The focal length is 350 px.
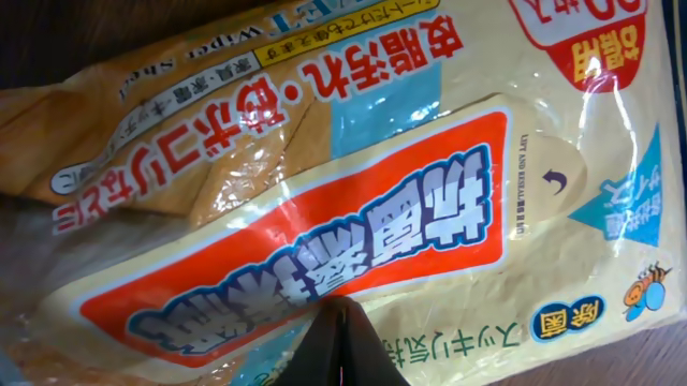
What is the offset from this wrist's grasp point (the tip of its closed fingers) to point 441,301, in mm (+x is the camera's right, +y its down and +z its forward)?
(28, -5, 1)

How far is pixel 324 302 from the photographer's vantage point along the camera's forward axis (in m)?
0.088

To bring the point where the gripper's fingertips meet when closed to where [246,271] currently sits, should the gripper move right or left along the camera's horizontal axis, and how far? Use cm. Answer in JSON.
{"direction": "left", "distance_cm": 2.1}

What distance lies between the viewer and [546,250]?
0.095 meters

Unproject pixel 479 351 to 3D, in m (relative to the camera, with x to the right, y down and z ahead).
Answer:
(0.039, 0.045, 0.097)

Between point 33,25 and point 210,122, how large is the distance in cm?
6.5

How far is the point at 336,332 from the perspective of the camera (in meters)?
0.074

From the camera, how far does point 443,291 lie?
0.313 feet

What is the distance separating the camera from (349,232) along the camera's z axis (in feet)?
0.259

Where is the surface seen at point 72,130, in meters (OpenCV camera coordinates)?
(-0.063, -0.015, 0.081)

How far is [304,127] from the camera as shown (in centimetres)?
7.4

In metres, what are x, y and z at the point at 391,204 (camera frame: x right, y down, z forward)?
(0.012, 0.003, 0.079)

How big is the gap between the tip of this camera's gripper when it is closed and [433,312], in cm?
2.6

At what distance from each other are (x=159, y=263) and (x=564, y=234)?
0.103 metres

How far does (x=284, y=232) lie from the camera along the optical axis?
0.077 m

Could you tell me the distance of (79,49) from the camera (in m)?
0.094

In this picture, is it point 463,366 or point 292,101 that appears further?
point 463,366

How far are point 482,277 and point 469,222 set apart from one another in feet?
0.067

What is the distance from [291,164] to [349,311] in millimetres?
38

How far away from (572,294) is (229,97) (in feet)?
0.340

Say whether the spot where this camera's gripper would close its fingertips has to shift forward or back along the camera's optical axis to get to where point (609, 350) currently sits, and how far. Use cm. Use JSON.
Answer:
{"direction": "forward", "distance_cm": 2.9}

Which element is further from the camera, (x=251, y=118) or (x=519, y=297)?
(x=519, y=297)

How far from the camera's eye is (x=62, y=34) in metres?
0.093

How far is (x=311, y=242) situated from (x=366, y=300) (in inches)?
1.05
